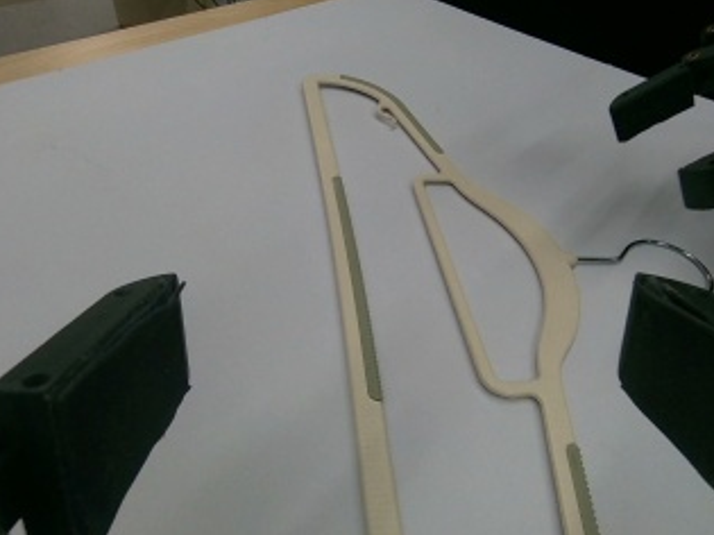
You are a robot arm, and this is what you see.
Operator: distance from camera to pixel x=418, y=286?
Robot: That's 0.245m.
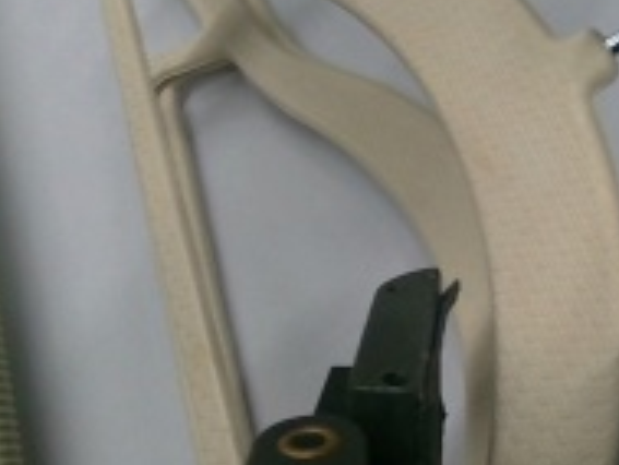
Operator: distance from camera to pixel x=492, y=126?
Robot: That's 0.092m.
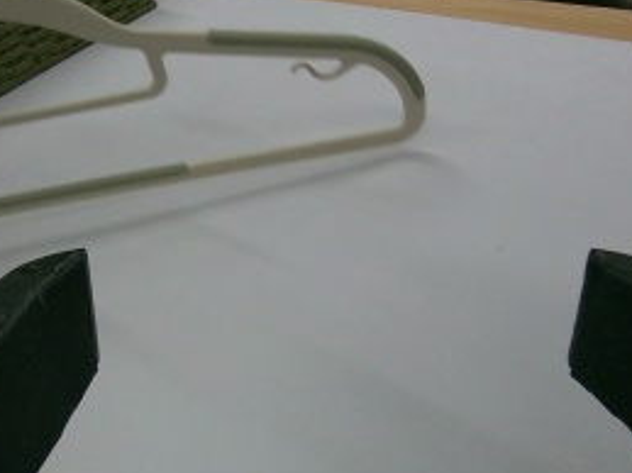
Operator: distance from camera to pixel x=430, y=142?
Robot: That's 0.314m.
